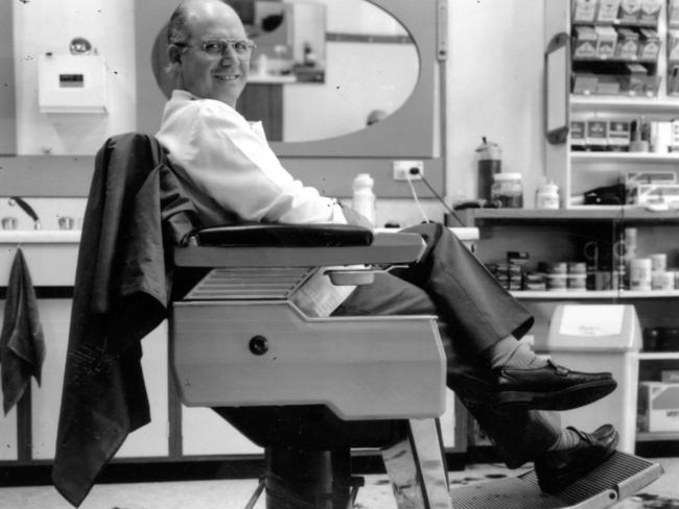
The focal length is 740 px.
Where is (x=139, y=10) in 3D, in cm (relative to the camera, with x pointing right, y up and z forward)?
(-95, 115, 349)

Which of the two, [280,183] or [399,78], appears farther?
[399,78]

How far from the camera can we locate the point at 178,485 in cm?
300

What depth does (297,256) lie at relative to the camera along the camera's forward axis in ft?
4.27

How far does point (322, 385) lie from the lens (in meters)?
1.33

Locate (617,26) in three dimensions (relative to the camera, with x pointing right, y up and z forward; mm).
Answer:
(1394, 1143, 3701)

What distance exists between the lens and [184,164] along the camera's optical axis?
1529 mm

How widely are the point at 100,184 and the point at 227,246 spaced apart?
31 cm

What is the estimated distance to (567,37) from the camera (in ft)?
11.6

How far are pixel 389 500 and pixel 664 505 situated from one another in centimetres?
98

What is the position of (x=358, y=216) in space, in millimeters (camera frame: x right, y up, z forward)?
(49, 97, 1878)

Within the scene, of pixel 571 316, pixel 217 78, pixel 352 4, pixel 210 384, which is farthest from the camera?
pixel 352 4

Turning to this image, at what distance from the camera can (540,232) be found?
383 centimetres

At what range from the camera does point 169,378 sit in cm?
293

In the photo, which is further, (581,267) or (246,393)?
(581,267)

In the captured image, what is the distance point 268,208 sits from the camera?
1.46 m

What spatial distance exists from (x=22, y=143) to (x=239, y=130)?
2.37m

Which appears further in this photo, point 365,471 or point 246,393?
point 365,471

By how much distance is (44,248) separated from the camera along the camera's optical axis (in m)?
2.82

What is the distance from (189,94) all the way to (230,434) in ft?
5.41

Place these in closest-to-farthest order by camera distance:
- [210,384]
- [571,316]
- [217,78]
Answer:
1. [210,384]
2. [217,78]
3. [571,316]

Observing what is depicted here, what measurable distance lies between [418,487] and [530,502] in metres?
0.64

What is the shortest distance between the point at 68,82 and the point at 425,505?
2649 mm
